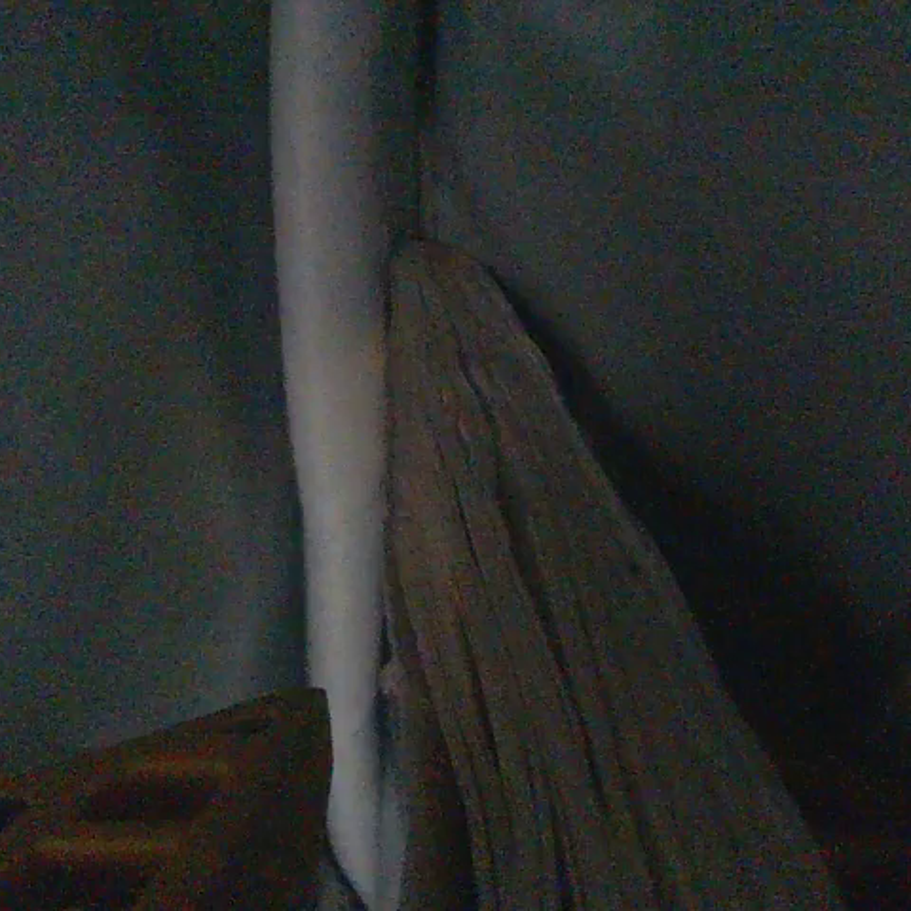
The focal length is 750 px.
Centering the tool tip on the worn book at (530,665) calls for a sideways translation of 0.005 meters right.
